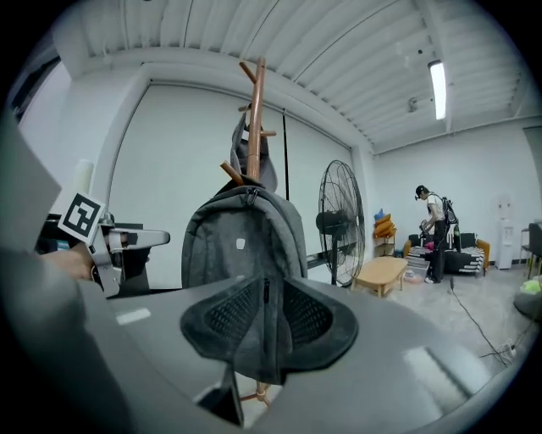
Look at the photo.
[request] Does the grey garment at 243,153 appear deeper in the image than point 185,205? Reply YES or NO.
[reply] NO
[request] Does point 364,125 appear deeper in the image than the coat rack at 256,119? Reply YES or NO.
[reply] YES
[request] Does point 302,192 appear deeper in the image than point 377,216? Reply YES or NO.
[reply] NO
[request] Does point 200,115 appear deeper in the image than point 314,180? Reply YES or NO.
[reply] NO
[request] Given 70cm, is point 309,206 nearer the camera than that? Reply YES or NO.
[reply] NO
[request] How far apart are the grey garment at 243,153 and point 364,125 in real space, point to point? Roughly is fine. Reply in plain English.
[reply] ~301cm
[request] what's the real distance the coat rack at 256,119 to point 302,192
Roughly is fine. Reply in plain English.
[reply] 131cm or so.
